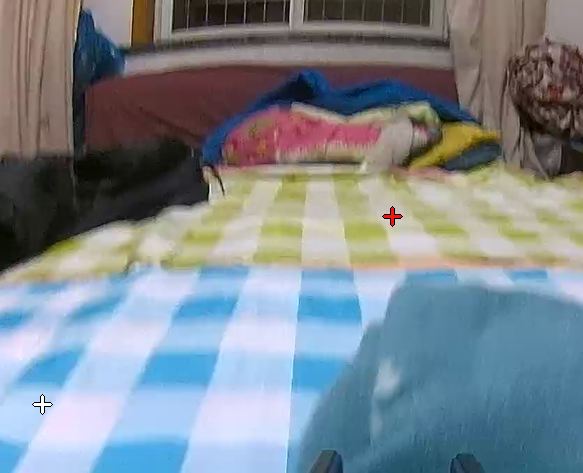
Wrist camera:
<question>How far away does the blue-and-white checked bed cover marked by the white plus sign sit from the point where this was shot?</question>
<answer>Depth: 31.4 cm.</answer>
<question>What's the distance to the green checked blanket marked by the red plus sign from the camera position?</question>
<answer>Roughly 77.1 cm from the viewpoint.</answer>
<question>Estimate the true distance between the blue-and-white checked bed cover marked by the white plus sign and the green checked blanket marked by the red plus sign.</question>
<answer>I get 57.5 cm.</answer>
